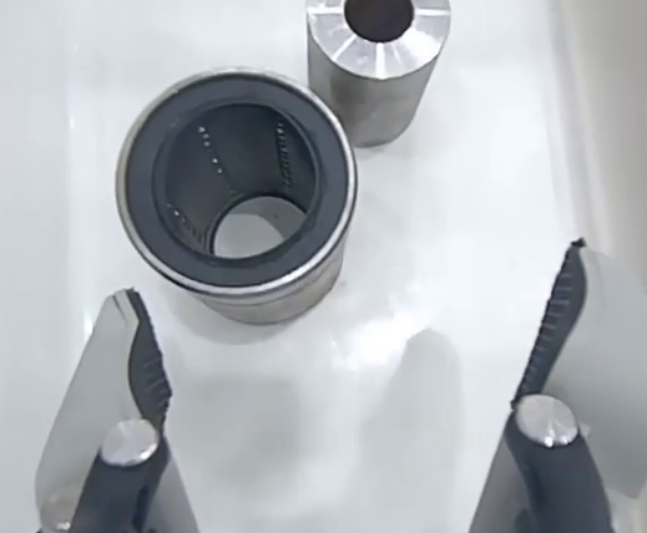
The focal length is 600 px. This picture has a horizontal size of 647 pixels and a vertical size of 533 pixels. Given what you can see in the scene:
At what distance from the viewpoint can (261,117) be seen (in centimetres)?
13.9

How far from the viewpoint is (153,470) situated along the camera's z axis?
0.278ft

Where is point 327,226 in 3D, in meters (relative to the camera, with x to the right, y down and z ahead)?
(0.000, -0.008, 0.127)

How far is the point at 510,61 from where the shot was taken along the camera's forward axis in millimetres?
208

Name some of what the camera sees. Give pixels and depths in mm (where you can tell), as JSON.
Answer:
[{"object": "bored metal cylinder", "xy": [378, 50], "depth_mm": 154}, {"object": "upright bearing sleeve", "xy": [232, 201]}]

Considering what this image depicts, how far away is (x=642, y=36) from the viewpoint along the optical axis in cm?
16.5

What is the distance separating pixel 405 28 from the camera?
15.6cm

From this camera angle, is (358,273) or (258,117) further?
(358,273)

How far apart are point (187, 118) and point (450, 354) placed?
11.1 centimetres

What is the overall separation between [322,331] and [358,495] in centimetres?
5.3

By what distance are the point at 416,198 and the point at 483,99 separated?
0.143ft

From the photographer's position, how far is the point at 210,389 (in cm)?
19.0

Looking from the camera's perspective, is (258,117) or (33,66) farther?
(33,66)

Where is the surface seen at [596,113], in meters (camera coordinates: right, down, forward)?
(0.092, -0.052, 0.196)

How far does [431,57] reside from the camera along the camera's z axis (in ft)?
0.505

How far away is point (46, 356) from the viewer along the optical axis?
0.617 feet

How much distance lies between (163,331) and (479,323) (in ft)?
0.335

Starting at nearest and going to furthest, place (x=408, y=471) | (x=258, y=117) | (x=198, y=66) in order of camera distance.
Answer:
(x=258, y=117) → (x=408, y=471) → (x=198, y=66)
